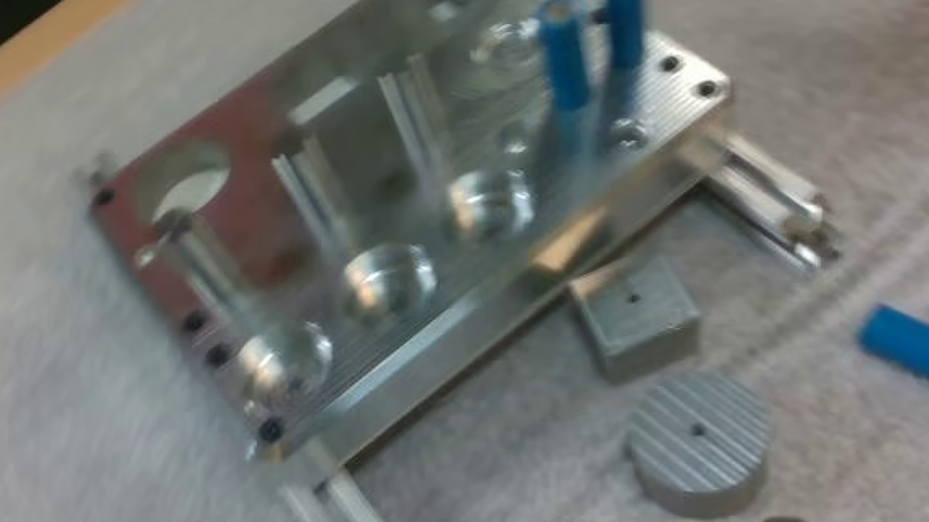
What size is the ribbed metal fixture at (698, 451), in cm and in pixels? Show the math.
Real span ≈ 5.4 cm
Edges: (698, 372), (698, 517)
Span in pixels = 517 - 372 = 145 px
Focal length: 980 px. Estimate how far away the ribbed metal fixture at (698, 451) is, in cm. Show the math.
Depth = focal length × real span / span in pixels = 980 × 5.4 / 145 = 36.5 cm
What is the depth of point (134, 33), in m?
0.617
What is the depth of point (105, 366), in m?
0.485
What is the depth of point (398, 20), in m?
0.478
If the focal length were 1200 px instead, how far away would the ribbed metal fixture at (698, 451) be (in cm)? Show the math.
Depth = focal length × real span / span in pixels = 1200 × 5.4 / 145 = 44.7 cm
